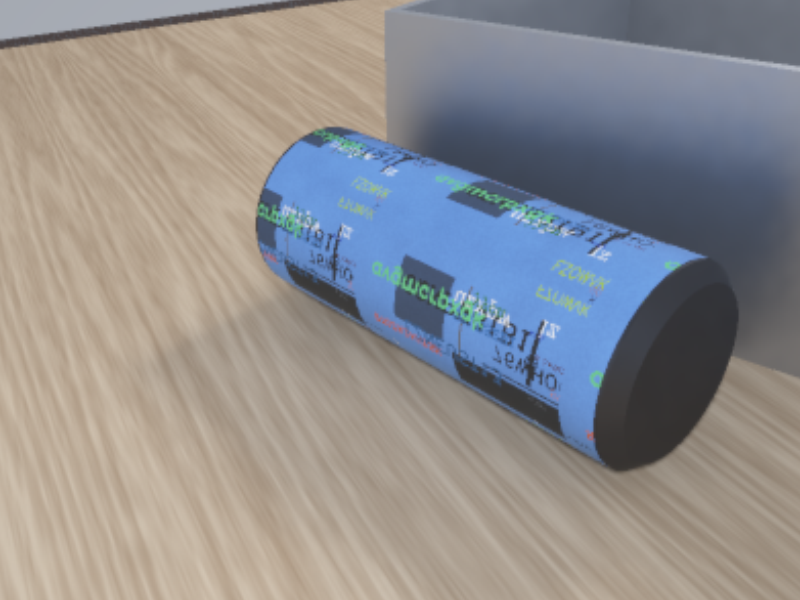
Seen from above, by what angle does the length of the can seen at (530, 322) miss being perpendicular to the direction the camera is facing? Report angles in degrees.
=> 47
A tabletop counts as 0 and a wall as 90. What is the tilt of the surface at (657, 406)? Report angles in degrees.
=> 90
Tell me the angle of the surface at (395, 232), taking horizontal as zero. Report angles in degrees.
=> 49
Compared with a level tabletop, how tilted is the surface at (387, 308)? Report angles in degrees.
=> 86
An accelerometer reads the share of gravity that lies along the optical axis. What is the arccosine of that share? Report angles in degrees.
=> 60
